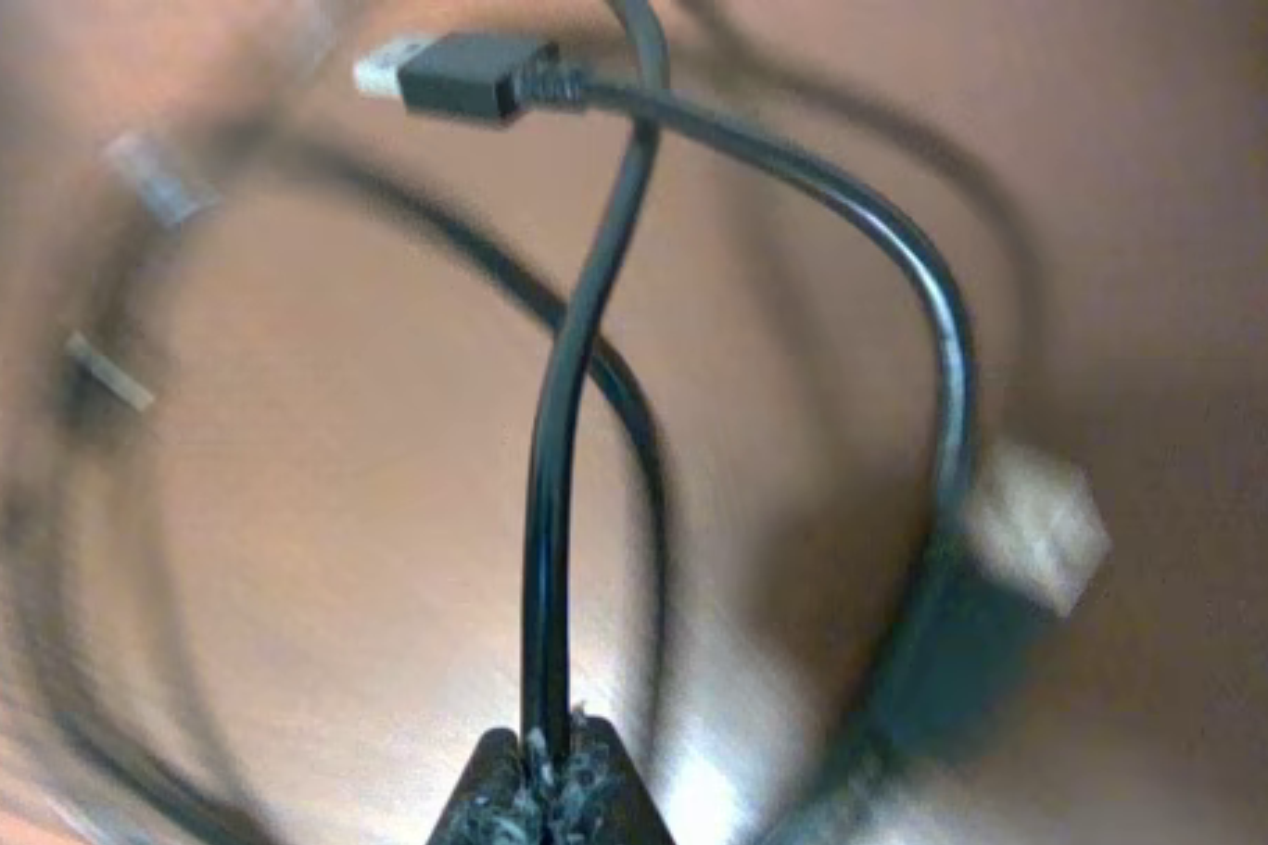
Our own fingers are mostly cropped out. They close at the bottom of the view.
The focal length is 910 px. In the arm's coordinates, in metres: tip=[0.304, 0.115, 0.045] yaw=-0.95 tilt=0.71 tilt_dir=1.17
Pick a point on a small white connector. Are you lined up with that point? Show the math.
Small white connector: pixel (379, 68)
Going straight down, the gripper lands at: (670, 767)
Gap right in the image ≈ -0.054 m
Gap up in the image ≈ 0.134 m
Image right, in the arm's axes = (cos(yaw), sin(yaw)) = (cos(-0.95), sin(-0.95)) = (0.582, -0.813)
Image up, in the arm's axes = (-sin(yaw), cos(yaw)) = (0.813, 0.582)
Move = gap right × image right + gap up × image up = -0.054 × (0.582, -0.813) + 0.134 × (0.813, 0.582) = (0.078, 0.122) m
New position = tip + move = (0.304, 0.115) + (0.078, 0.122) = (0.382, 0.237) m
Length of the move = √(0.078² + 0.122²) = 0.145 m
Lined up (within 0.02 m)? 0.145 ≥ 0.02, so no
